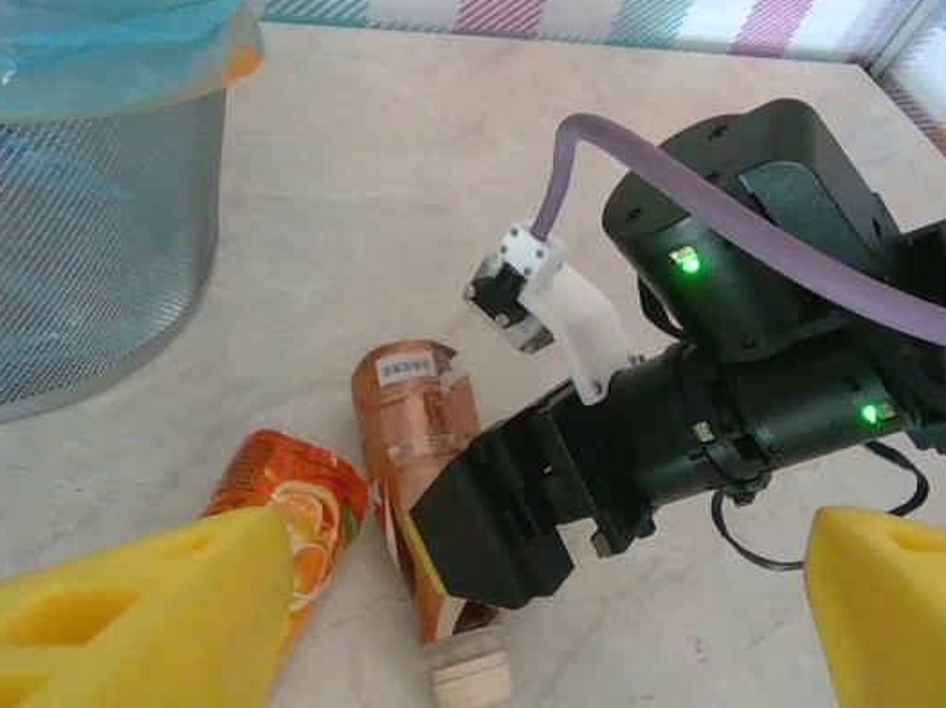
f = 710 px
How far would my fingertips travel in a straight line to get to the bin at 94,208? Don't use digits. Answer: Twenty-six centimetres
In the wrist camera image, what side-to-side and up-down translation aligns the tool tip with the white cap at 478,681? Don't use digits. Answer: Three centimetres left / twenty-one centimetres down
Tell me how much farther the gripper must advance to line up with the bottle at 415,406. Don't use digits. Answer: Twenty-one centimetres
